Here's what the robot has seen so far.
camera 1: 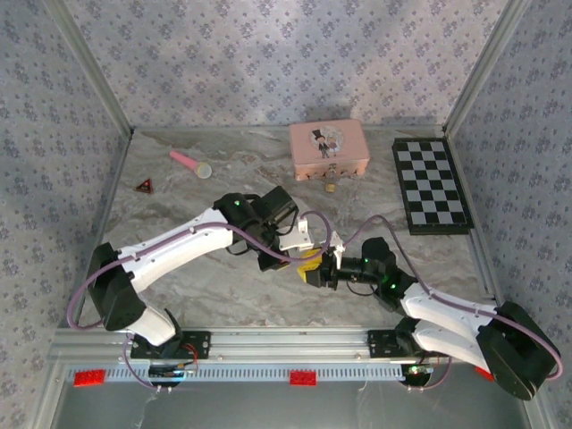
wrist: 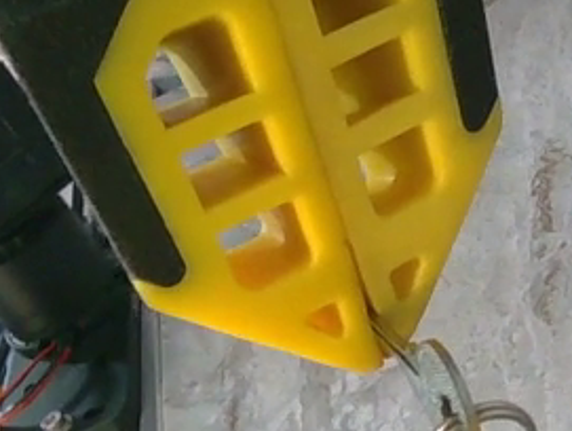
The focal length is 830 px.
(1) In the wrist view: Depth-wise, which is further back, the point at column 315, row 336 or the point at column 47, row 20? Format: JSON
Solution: {"value": "point at column 315, row 336"}
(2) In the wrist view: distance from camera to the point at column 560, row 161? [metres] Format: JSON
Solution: {"value_m": 0.386}
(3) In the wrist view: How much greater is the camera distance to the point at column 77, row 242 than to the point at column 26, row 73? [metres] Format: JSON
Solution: {"value_m": 0.339}
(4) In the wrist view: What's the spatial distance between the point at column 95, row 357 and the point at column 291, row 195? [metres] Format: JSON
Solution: {"value_m": 0.346}
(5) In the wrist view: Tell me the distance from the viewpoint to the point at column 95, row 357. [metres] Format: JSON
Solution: {"value_m": 0.414}
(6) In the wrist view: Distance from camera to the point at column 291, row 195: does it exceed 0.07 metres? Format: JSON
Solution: {"value": true}
